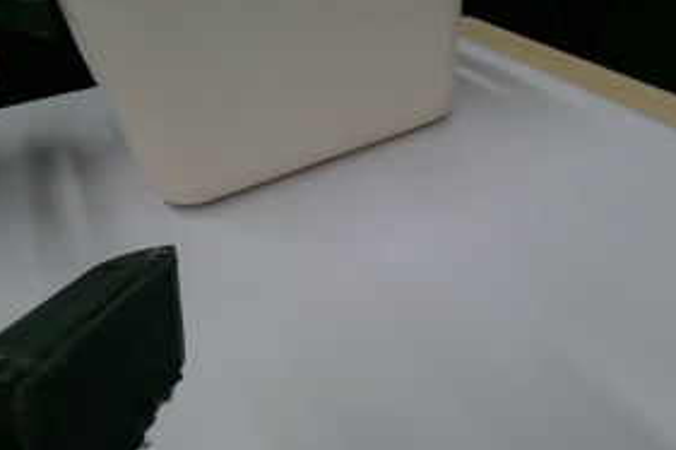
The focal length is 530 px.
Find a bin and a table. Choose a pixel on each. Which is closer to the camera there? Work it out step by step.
Bin: at (258, 54), depth ≈ 30.6 cm
Table: at (453, 333), depth ≈ 25.6 cm
Comparison: 25.6 < 30.6
Answer: table
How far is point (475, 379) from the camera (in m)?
0.23
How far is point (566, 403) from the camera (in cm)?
22.2
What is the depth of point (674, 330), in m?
0.25
